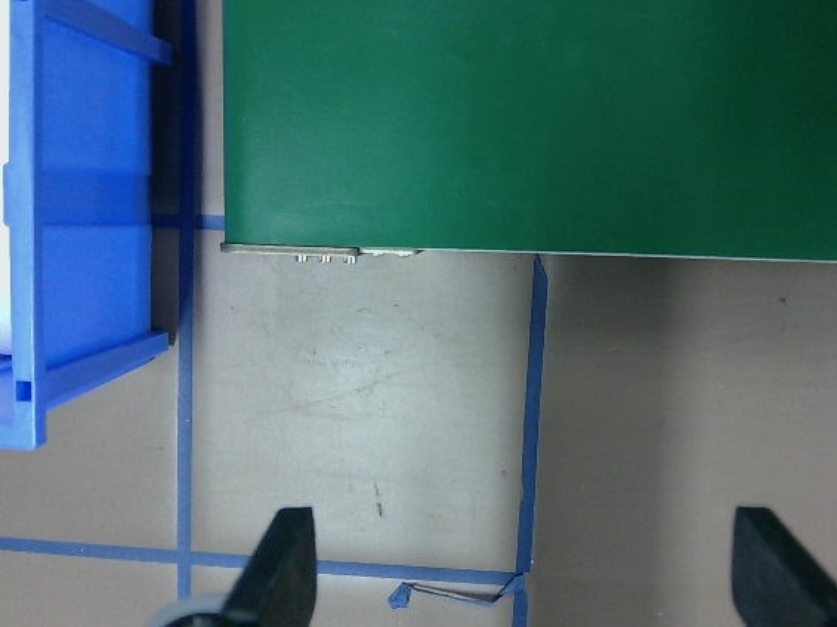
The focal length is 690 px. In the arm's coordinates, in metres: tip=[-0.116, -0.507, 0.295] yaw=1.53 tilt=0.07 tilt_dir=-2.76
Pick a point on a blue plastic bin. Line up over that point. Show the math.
Blue plastic bin: at (83, 46)
Spot straight below the gripper: (512, 337)
Error right in the image ≈ -0.226 m
Error up in the image ≈ 0.173 m
Image right, in the arm's axes = (cos(yaw), sin(yaw)) = (cos(1.53), sin(1.53)) = (0.041, 0.999)
Image up, in the arm's axes = (-sin(yaw), cos(yaw)) = (-0.999, 0.041)
Move = error right × image right + error up × image up = -0.226 × (0.041, 0.999) + 0.173 × (-0.999, 0.041) = (-0.182, -0.219) m
Target = tip + move = (-0.116, -0.507) + (-0.182, -0.219) = (-0.298, -0.726) m
Length of the move = √((-0.182)² + (-0.219)²) = 0.285 m
Lined up to begin with (within 0.02 m)? 0.285 ≥ 0.02, so no
